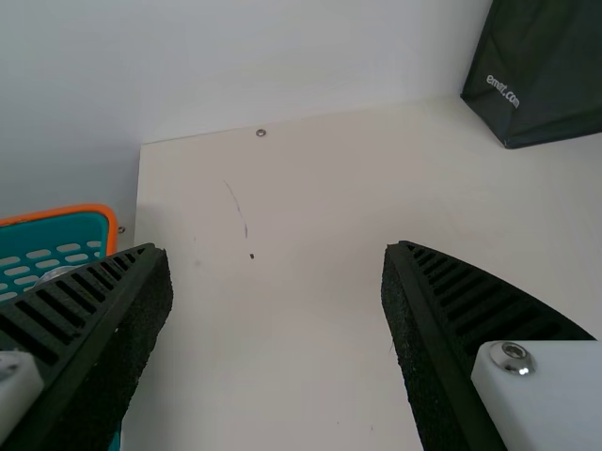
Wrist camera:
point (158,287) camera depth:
11.0 centimetres
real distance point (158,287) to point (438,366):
8.0 centimetres
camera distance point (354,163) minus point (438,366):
40.5 centimetres
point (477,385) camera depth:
6.8 centimetres
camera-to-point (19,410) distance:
6.1 centimetres
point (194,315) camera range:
35.7 centimetres
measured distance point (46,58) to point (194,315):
33.6 centimetres
